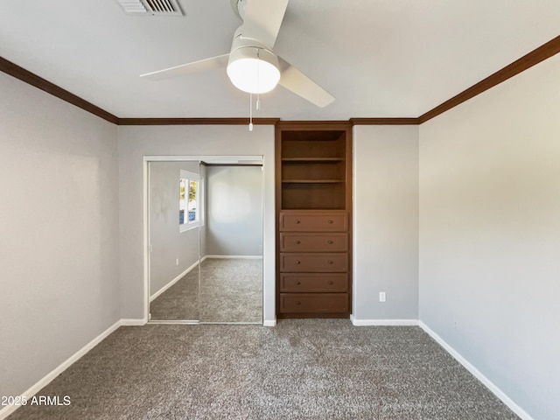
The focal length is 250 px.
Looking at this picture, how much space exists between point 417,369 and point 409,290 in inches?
38.0

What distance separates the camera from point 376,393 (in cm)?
192

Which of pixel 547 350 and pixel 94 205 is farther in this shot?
pixel 94 205

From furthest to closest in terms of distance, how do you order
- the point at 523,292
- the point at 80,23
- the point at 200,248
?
1. the point at 200,248
2. the point at 523,292
3. the point at 80,23

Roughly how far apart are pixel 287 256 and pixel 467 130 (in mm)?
2215

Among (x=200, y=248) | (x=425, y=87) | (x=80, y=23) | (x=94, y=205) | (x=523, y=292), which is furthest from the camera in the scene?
(x=200, y=248)

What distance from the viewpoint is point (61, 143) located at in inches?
86.5

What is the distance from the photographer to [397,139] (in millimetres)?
2947

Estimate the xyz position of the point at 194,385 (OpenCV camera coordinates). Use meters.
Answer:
(-0.69, 1.43, 2.00)

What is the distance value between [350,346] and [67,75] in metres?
3.47

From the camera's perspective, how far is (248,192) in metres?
3.24

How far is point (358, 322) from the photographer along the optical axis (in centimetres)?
297

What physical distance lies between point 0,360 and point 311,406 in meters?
2.19

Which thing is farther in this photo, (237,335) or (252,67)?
(237,335)

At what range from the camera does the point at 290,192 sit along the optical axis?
134 inches

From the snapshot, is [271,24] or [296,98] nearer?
[271,24]

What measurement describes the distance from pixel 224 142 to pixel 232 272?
177cm

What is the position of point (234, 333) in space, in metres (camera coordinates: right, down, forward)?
(-0.51, 1.40, 2.80)

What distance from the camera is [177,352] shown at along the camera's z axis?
2449 millimetres

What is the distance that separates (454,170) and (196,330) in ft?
10.6

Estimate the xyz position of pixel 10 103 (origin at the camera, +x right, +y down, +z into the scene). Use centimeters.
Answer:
(-193, -76, 177)

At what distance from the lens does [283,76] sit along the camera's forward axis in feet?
4.10

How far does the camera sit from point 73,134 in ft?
7.60
